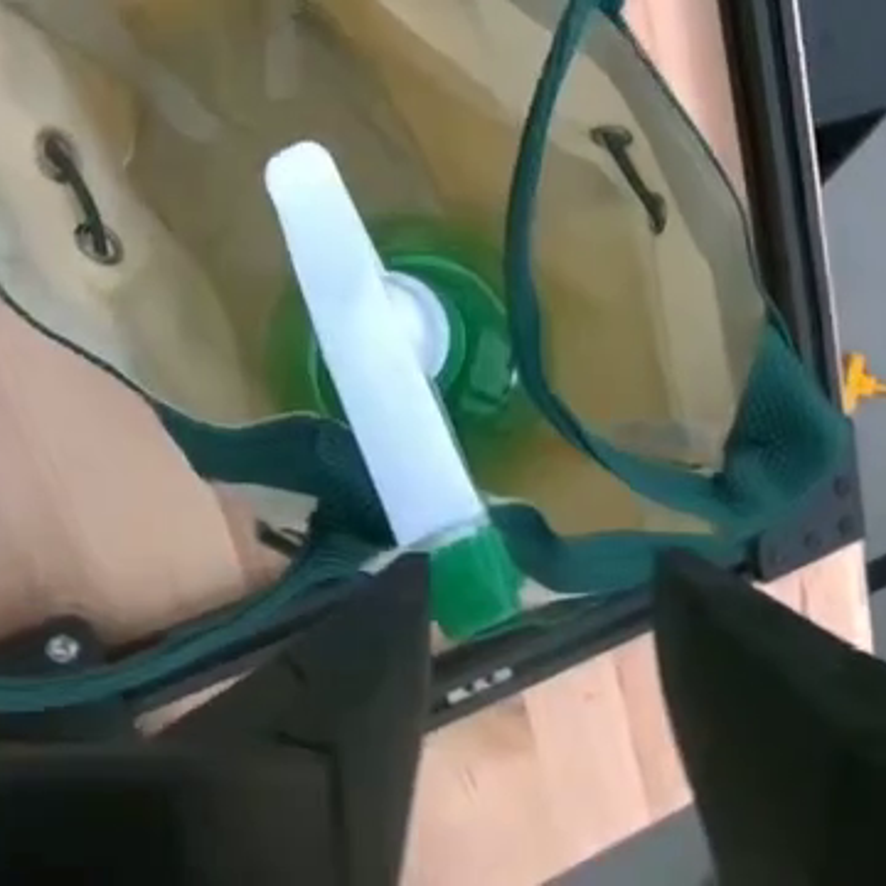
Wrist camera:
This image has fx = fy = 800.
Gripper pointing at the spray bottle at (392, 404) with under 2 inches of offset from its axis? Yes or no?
yes

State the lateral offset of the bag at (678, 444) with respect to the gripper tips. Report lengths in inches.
Estimate: 1.5 inches right.

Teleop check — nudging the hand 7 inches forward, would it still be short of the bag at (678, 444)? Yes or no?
no

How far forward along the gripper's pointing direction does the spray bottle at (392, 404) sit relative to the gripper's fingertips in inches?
It's 1.2 inches.

